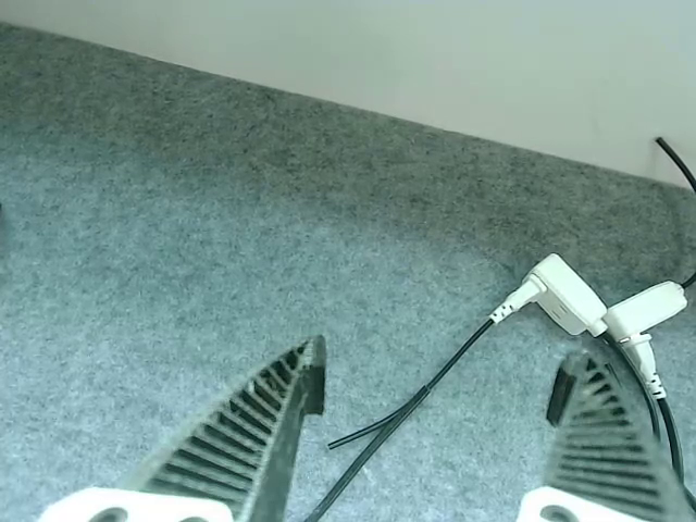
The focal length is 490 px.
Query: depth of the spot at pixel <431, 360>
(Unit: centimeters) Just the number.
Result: 31.9
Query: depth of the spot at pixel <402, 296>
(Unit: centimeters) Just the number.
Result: 33.6
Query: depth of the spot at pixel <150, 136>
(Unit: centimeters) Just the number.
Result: 38.9
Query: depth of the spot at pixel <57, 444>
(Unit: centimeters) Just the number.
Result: 29.6
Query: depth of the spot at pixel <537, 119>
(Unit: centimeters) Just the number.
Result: 35.5
